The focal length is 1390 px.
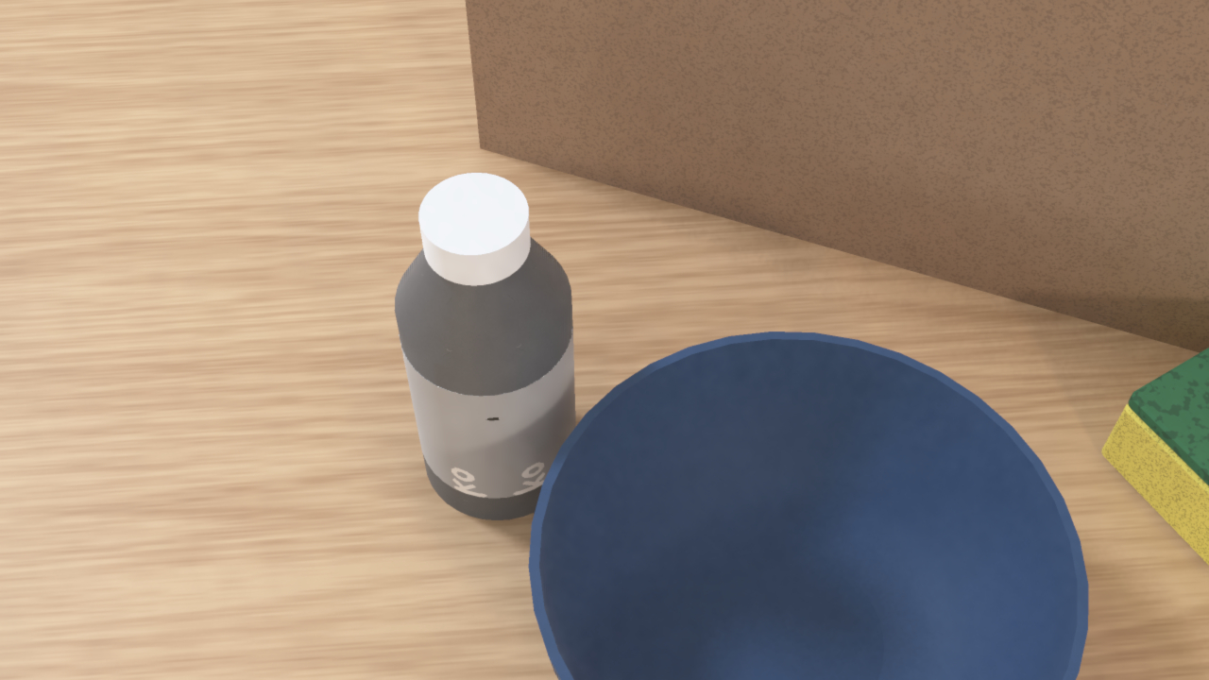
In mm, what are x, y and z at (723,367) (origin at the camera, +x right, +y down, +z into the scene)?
(38, 9, 441)

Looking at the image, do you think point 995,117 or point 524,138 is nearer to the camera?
point 995,117

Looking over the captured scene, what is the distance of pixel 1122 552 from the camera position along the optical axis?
458 mm

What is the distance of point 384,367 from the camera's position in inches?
19.74

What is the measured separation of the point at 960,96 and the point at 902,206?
5.8 cm

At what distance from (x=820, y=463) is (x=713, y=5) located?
0.513 feet

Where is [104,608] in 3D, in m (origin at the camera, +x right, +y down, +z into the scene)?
(-0.160, 0.086, 0.445)

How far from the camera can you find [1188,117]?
43.0 centimetres

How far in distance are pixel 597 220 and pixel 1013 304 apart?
161mm

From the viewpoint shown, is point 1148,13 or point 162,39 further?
point 162,39

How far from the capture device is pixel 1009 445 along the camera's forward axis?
0.415m

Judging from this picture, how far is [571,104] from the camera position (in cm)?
52.6

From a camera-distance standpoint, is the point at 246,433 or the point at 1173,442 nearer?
the point at 1173,442

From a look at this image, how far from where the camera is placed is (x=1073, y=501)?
469 millimetres

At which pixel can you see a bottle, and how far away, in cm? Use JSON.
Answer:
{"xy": [486, 348], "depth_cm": 39.2}

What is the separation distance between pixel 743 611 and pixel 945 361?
128 mm

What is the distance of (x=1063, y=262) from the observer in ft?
1.628

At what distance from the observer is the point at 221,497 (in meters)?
0.470
